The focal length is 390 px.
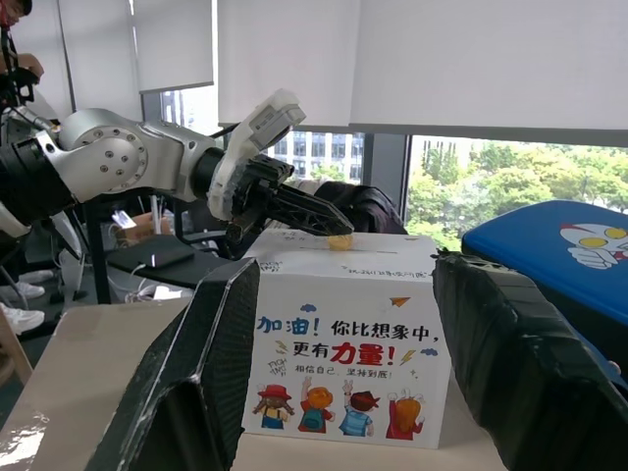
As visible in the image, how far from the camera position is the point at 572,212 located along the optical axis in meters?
0.44

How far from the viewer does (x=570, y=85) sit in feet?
1.87

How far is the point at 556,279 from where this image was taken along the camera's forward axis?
0.34 m

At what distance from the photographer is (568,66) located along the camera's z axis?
56.8cm

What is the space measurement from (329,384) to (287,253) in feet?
0.34

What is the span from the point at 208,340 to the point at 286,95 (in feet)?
0.87

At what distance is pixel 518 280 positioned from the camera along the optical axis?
0.08 m

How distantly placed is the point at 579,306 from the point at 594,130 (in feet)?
1.23

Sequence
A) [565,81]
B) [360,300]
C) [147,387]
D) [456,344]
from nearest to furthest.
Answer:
[147,387] → [456,344] → [360,300] → [565,81]

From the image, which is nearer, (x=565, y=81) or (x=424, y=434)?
(x=424, y=434)

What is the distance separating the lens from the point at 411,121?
77.5 cm

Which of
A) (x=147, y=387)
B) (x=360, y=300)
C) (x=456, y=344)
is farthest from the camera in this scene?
(x=360, y=300)

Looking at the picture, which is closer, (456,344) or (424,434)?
(456,344)

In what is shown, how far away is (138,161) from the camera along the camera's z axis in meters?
0.32

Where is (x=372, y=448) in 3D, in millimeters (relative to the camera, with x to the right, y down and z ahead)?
(47, 155, 284)

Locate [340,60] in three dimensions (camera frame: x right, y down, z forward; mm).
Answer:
(71, -398, 863)

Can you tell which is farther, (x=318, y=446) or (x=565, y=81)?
(x=565, y=81)

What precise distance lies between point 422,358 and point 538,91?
1.756 feet

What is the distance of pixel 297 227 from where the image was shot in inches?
13.00

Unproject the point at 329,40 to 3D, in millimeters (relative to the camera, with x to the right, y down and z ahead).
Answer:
(47, -447, 870)

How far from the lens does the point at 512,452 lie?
0.220 ft

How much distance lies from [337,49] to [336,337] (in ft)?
2.52

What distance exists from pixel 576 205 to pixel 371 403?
0.35m
